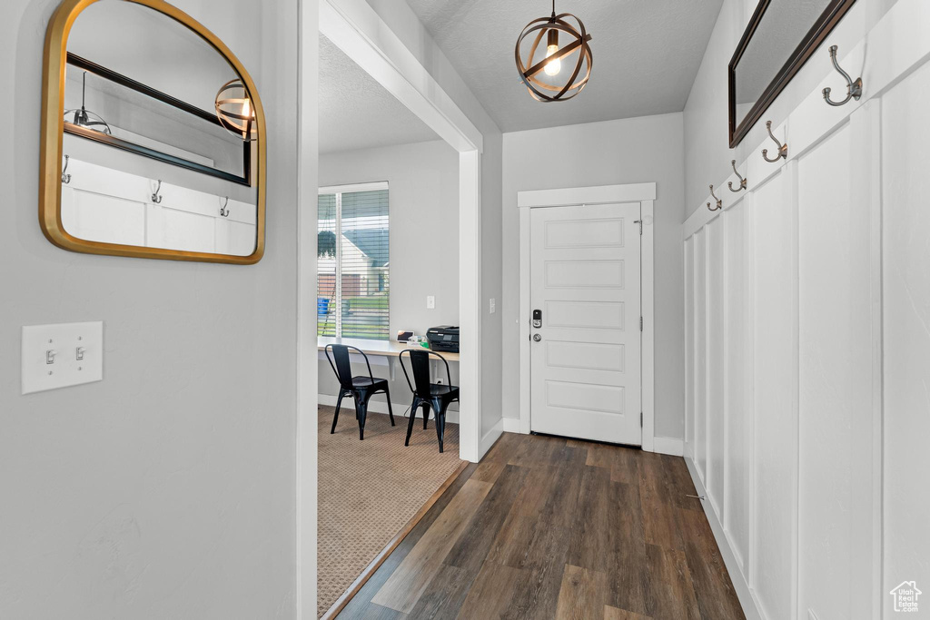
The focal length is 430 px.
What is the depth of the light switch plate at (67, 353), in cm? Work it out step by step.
Opposite edges: (21, 357), (103, 357)
Real size ≈ 15.4 cm
Apparent size = 103 − 21 = 82 px
Distance = focal length × real size / apparent size = 430 × 15.4 / 82 = 80.8 cm
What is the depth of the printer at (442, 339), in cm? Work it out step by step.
Opposite edges: (426, 338), (459, 338)
Real size ≈ 27.9 cm
Apparent size = 459 − 426 = 33 px
Distance = focal length × real size / apparent size = 430 × 27.9 / 33 = 363.5 cm
